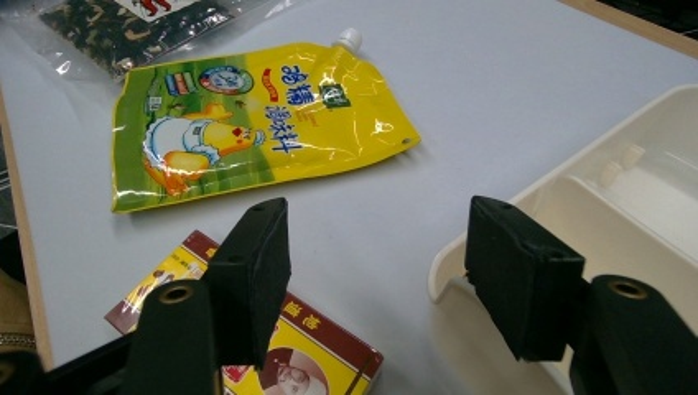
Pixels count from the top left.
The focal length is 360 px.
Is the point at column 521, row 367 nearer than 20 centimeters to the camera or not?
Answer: Yes.
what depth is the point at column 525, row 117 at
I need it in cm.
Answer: Estimated at 27.5 centimeters.
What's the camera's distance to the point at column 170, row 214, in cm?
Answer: Approximately 23.2 centimeters.
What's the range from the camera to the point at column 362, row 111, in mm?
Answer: The depth is 269 millimeters.
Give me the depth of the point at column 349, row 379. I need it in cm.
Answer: Close to 14.9 centimeters.
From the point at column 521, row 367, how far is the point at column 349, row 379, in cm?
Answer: They're about 8.0 centimeters apart.
